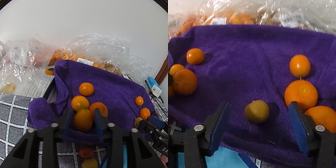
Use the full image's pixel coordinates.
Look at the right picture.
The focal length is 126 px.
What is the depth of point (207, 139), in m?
0.063
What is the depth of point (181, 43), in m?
0.245
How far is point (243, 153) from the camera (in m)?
0.113
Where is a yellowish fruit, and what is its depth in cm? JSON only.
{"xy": [257, 111], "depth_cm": 12.7}
